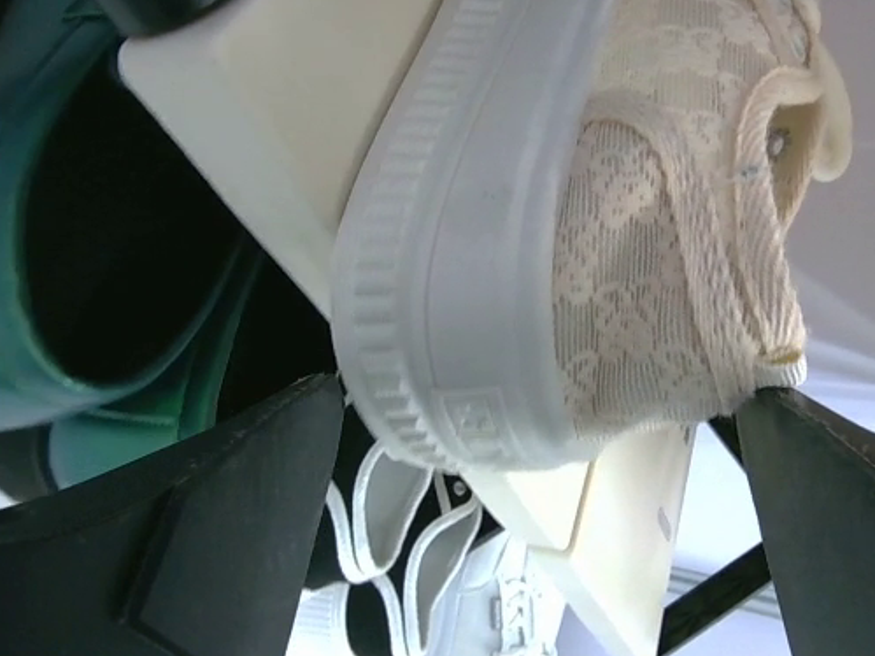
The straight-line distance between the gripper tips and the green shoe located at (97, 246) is 17 cm.
